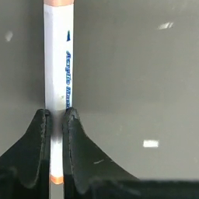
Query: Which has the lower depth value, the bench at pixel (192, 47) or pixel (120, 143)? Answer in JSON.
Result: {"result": "bench at pixel (192, 47)"}
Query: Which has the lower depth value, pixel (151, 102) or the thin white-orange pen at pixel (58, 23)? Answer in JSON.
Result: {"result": "thin white-orange pen at pixel (58, 23)"}
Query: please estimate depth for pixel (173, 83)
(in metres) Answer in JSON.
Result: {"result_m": 0.147}
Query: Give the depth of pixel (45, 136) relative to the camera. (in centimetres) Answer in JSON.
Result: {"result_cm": 10.9}
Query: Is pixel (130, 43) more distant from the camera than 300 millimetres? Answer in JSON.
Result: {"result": false}
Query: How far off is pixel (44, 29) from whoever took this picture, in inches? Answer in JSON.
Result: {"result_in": 4.9}
